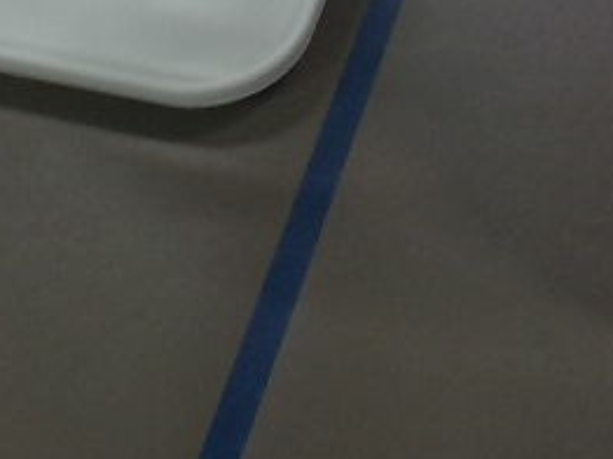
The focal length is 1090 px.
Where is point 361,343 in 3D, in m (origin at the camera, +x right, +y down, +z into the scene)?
(0.014, 0.029, 0.276)

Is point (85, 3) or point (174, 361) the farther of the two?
point (85, 3)

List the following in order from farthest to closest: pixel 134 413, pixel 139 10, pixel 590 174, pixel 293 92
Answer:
pixel 139 10 → pixel 293 92 → pixel 590 174 → pixel 134 413

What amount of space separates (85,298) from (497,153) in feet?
0.389

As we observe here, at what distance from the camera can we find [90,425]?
0.272m

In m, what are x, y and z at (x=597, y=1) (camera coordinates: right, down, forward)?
(0.084, -0.066, 0.323)

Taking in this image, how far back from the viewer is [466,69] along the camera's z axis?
0.315 meters

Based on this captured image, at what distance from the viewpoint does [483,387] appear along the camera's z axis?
267 millimetres

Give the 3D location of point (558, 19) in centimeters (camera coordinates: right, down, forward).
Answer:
(7.3, -6.0, 32.1)

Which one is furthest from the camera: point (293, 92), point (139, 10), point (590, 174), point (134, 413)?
point (139, 10)

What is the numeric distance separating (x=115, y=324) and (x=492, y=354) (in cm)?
9.8

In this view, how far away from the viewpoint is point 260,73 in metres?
0.309

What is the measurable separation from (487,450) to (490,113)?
0.098m

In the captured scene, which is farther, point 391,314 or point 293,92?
point 293,92

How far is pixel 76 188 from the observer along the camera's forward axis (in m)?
0.308

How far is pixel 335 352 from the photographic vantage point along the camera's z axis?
0.275 m

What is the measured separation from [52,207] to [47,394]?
0.057m

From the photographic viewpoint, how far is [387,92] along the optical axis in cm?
31.4

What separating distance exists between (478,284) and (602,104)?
0.215ft

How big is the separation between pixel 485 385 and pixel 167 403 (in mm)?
79

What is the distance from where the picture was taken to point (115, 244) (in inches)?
11.73

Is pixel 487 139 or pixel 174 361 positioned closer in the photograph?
pixel 174 361

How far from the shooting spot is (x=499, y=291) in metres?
0.279
